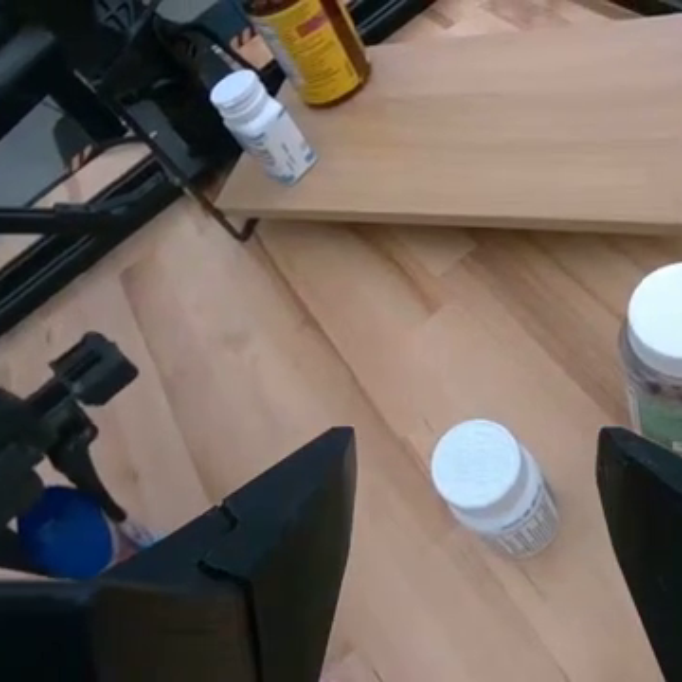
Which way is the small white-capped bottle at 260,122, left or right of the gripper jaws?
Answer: Left!
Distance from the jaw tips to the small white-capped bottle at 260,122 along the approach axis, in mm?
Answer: 403 mm ahead.
